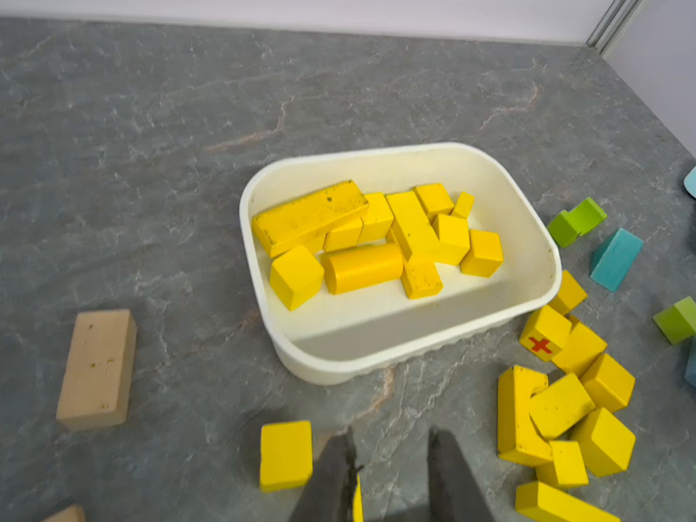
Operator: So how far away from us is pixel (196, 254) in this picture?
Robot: 13.6 in
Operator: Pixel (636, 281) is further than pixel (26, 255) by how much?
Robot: 4.3 in
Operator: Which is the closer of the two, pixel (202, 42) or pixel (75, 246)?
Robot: Pixel (75, 246)
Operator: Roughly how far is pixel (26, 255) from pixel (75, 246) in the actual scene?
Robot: 1.2 in
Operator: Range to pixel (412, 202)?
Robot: 14.7 in
